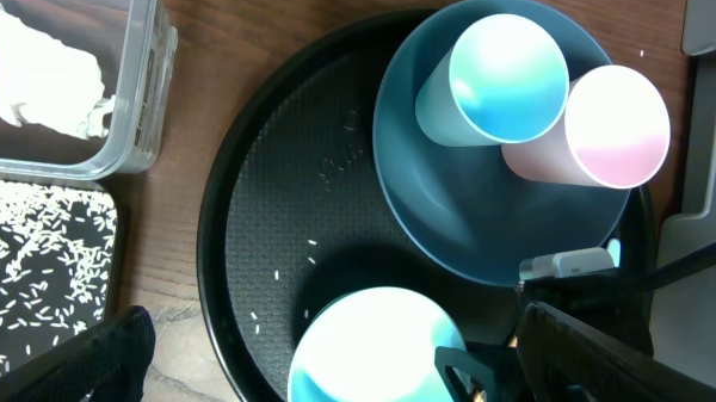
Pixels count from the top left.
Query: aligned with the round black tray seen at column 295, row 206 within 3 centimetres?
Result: no
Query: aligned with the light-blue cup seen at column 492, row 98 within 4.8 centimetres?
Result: no
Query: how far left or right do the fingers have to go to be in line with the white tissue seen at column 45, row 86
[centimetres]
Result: 17.7 centimetres to the left, approximately.
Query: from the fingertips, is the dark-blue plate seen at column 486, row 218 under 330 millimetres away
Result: yes
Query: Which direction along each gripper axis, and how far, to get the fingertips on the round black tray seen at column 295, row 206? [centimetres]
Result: It's 3.0 centimetres to the left, 6.5 centimetres down and 17.8 centimetres forward in the gripper's frame.
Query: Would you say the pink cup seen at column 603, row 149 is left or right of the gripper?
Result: Hmm, right.
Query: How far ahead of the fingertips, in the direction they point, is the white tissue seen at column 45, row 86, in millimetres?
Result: 166 millimetres in the pointing direction.
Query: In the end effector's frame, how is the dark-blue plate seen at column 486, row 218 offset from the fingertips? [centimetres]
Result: In the end effector's own frame, reaching the dark-blue plate seen at column 486, row 218 takes a move of 11.9 centimetres to the right, 8.4 centimetres down and 19.4 centimetres forward.
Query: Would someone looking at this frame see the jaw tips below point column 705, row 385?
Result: No.
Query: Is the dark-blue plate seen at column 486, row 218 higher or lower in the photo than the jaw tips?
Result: In the photo, the dark-blue plate seen at column 486, row 218 appears higher than the jaw tips.
